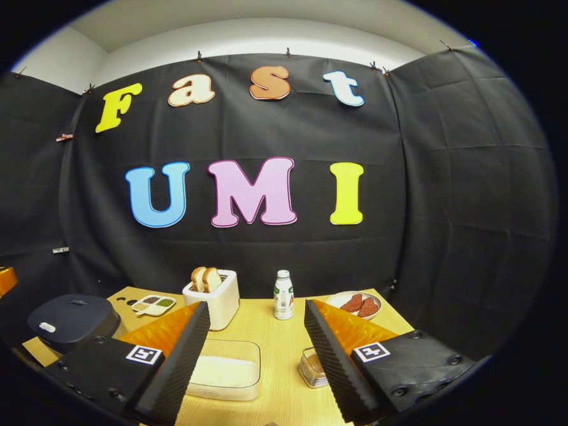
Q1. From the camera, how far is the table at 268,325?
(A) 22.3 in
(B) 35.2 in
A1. (A)

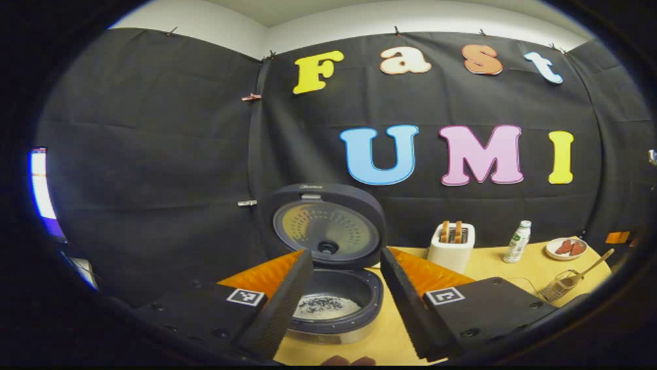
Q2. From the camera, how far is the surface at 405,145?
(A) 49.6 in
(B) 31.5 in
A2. (B)

